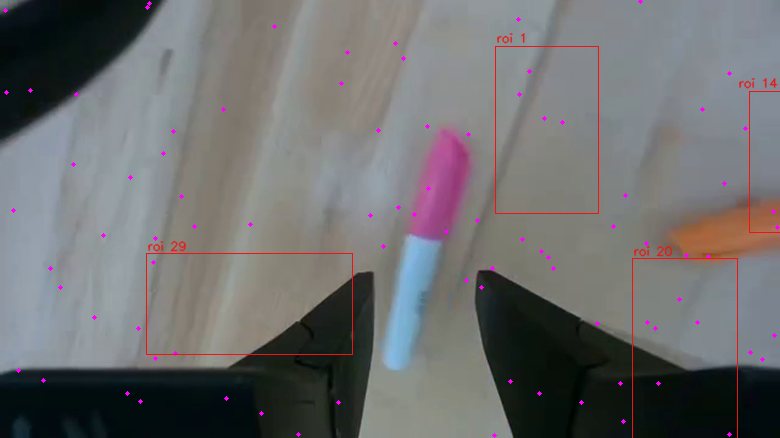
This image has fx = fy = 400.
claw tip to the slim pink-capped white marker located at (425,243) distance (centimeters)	3.4
